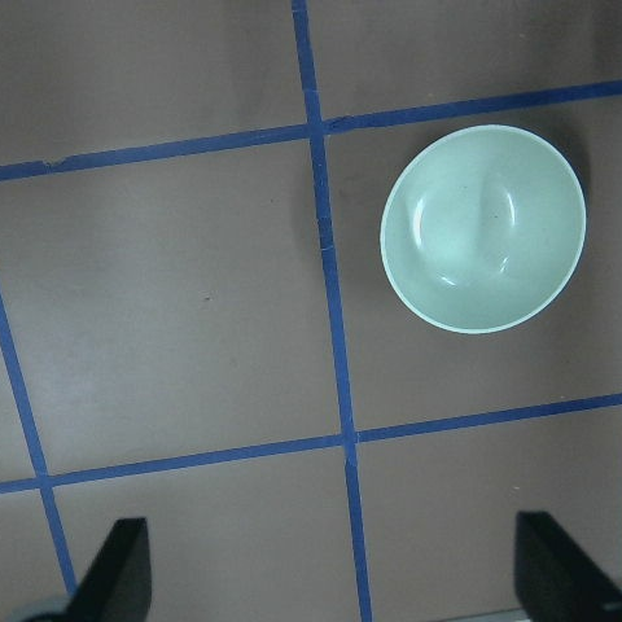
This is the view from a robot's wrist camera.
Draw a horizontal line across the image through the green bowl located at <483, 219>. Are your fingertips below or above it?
below
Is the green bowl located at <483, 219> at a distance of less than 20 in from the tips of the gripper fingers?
yep
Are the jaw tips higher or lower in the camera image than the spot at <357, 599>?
higher
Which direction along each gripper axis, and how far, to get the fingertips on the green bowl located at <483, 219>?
right by 5.2 in / up by 3.6 in / forward by 11.4 in
